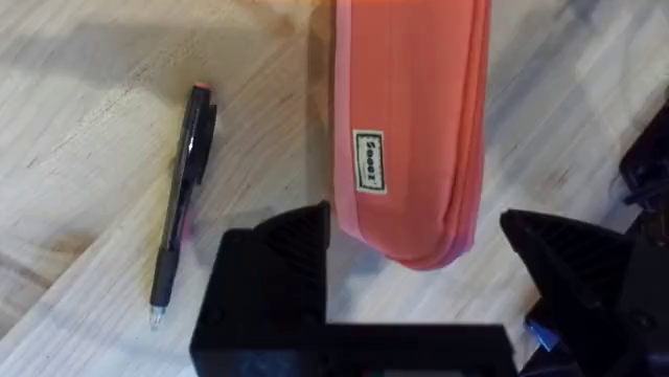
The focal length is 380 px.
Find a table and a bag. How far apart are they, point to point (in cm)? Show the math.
Table: pixel (85, 125), depth: about 20.0 cm
Bag: pixel (412, 125), depth: about 18.5 cm
Gap across the image: about 16.9 cm
Depth gap = 20.0 - 18.5 = 1.5 cm
Total distance = sqrt(gap across the image^2 + depth gap^2) = sqrt(16.9^2 + 1.5^2) = 17.0 cm
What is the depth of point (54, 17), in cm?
18.8
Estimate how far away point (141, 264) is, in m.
0.22
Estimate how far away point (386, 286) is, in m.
0.29
